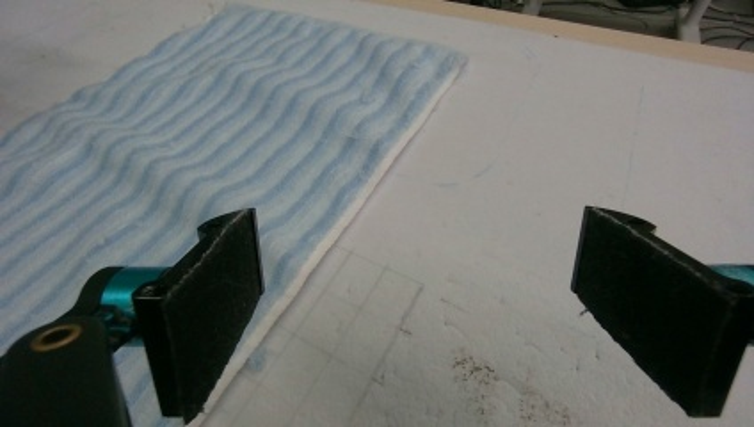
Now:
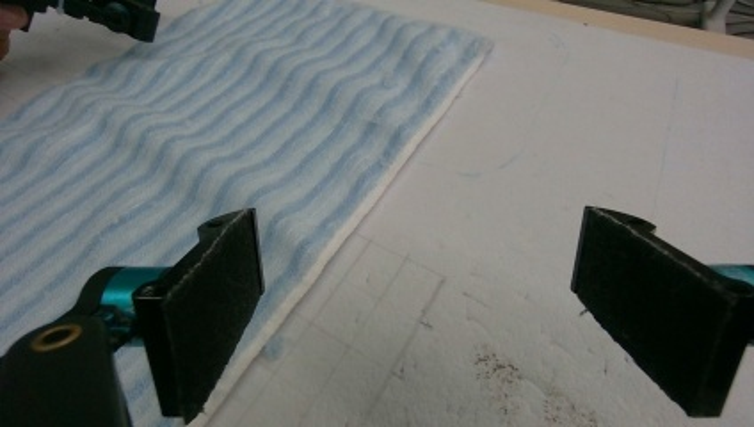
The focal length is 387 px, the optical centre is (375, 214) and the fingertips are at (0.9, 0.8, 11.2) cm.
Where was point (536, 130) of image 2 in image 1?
[509, 140]
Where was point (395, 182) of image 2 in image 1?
[374, 194]
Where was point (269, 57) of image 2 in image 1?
[251, 78]
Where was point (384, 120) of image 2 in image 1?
[363, 135]
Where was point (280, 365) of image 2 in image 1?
[264, 376]
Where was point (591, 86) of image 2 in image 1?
[562, 95]
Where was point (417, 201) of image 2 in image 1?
[395, 212]
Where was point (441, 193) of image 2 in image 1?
[419, 203]
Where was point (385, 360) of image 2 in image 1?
[365, 367]
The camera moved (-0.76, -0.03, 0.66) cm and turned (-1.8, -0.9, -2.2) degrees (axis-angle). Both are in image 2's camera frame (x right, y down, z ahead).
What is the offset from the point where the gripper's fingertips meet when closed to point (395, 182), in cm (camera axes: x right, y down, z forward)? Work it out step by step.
In image 1: (374, 194)
Lens distortion: small
With the camera's turn undone = (374, 194) rotated by (1.8, 0.9, 2.2) degrees = (381, 182)
Disparity in x = 381 - 395 = -14 px
Pixels from centre = 381 - 375 = 6 px
Depth = (focal length × move right - pixels from centre × move ahead) / disparity = (387 × (-0.76) - 6 × 0.66) / (-14) = (-294.12 - 3.96) / (-14) = -298.08 / (-14) = 21.3 cm
Right of the camera = (x - centre x) × depth / focal length = (395 - 375) × 21.3 / 387 = 1.1 cm
Down from the camera = (y - centre y) × depth / focal length = (182 - 214) × 21.3 / 387 = -1.8 cm
From the fingertips = (right, down, depth) - fingertips = (1.1, -1.8, 21.3) - (0.9, 0.8, 11.2) = (0.2, -2.6, 10.1) cm
Between the fingers? no
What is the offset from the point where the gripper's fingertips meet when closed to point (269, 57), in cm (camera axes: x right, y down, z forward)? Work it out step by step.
In image 1: (251, 78)
Lens distortion: small
With the camera's turn undone = (251, 78) rotated by (1.8, 0.9, 2.2) degrees = (262, 60)
Disparity in x = 262 - 269 = -7 px, too small to triangulate
Estimated depth ≈ 29.3 cm
Right of the camera = (x - centre x) × depth / focal length = (269 - 375) × 29.3 / 387 = -8.0 cm
Down from the camera = (y - centre y) × depth / focal length = (57 - 214) × 29.3 / 387 = -11.9 cm
From the fingertips = (right, down, depth) - fingertips = (-8.0, -11.9, 29.3) - (0.9, 0.8, 11.2) = (-8.9, -12.7, 18.1) cm
Between the fingers? no
